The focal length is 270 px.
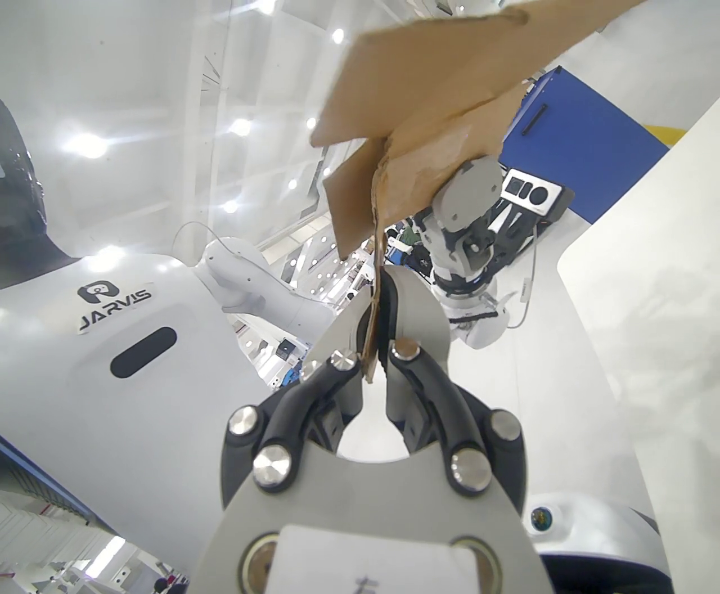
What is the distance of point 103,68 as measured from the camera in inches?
111.72

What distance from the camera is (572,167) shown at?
115.2 cm

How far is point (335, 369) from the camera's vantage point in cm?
8.2

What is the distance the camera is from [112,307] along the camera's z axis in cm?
25.5

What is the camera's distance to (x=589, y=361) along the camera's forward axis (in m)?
1.129

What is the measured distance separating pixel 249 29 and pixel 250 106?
1054mm

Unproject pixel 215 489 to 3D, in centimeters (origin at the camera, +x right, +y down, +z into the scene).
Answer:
(-16.9, 22.5, 27.6)

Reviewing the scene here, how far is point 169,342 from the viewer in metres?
0.291

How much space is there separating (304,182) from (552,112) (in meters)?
5.785

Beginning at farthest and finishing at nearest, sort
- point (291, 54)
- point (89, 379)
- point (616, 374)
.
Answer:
point (291, 54) → point (616, 374) → point (89, 379)

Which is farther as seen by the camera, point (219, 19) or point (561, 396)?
point (219, 19)

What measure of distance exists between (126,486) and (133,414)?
6.7 centimetres

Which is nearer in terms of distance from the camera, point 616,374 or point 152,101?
point 616,374

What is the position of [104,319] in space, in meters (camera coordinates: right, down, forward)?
(-0.260, 0.035, 0.244)

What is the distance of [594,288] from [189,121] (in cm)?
530.1

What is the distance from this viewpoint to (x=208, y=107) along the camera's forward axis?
4040 millimetres

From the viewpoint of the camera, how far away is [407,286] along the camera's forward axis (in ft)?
0.352
